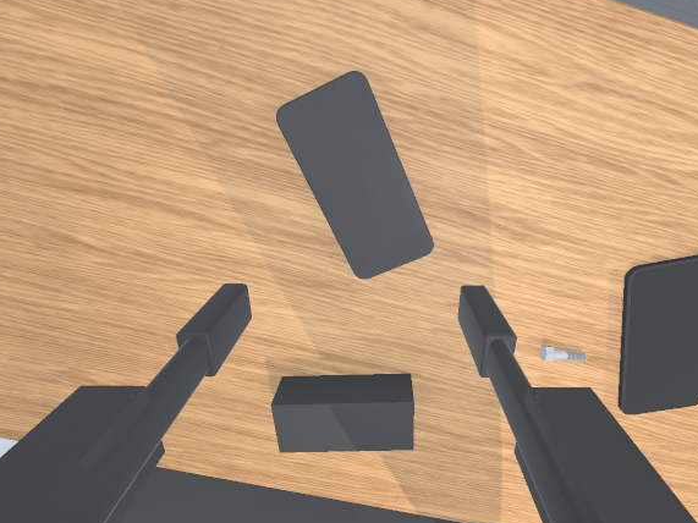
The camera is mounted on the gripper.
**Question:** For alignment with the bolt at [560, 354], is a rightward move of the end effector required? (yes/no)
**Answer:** yes

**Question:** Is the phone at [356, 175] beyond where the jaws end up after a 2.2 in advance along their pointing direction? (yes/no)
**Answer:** yes

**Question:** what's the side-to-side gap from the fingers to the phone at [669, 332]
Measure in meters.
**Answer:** Just about 0.262 m right.

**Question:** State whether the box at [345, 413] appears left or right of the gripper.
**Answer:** From what I can see, left.

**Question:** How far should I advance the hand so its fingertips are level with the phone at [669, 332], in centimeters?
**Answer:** 12.1 cm forward.

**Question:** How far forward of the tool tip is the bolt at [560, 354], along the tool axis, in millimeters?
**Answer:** 121 mm.

